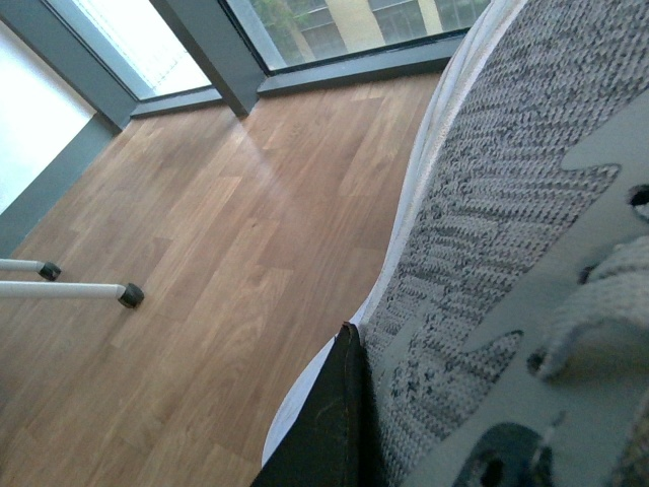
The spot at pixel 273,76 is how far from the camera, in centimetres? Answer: Estimated at 124.2 centimetres.
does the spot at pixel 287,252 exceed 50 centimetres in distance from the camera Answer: yes
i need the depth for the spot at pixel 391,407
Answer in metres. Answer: Roughly 0.070 metres from the viewpoint.
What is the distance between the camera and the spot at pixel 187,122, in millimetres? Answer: Roughly 1491 millimetres.
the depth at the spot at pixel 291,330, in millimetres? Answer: Its depth is about 695 millimetres.
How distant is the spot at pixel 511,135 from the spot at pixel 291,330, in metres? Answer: Straight line: 0.643 metres.
